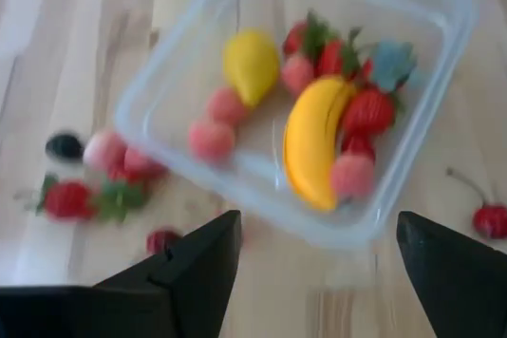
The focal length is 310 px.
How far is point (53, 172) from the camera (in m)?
0.256
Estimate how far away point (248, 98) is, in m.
0.226
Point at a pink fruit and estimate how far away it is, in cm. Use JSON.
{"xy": [227, 110], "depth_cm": 22.7}
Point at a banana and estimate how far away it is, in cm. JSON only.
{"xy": [309, 138], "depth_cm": 19.8}
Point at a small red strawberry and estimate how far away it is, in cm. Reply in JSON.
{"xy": [356, 146], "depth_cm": 20.1}
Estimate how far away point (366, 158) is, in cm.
19.6
